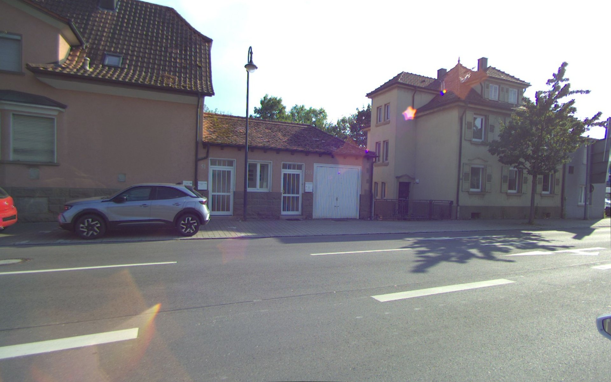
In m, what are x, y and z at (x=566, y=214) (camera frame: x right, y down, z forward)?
(18.44, 1.47, 22.30)

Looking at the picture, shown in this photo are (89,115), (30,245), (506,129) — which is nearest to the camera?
(30,245)

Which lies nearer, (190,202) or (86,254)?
(86,254)

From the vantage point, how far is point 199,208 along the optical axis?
9.78 metres

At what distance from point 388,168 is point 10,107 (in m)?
18.6

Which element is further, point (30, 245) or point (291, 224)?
point (291, 224)

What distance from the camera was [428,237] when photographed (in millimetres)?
11085

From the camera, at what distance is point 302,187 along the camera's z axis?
1467cm

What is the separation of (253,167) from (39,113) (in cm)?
822

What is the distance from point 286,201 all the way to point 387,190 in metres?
8.05

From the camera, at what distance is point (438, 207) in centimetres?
1879

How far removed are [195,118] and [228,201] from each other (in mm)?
3508

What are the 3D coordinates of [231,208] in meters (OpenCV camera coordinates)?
(-3.29, 0.62, 13.56)

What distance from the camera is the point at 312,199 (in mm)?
14932

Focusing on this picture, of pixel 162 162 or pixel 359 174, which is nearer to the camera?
pixel 162 162

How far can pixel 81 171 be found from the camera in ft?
37.5

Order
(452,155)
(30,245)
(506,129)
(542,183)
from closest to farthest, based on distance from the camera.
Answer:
(30,245) < (506,129) < (452,155) < (542,183)

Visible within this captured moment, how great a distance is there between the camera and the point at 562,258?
310 inches

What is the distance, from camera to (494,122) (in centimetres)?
1923

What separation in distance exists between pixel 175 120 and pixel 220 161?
2344mm

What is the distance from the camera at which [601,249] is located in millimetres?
9385

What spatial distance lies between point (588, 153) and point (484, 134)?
917cm

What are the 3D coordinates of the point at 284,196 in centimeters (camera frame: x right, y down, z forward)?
(-108, 14, 1443)
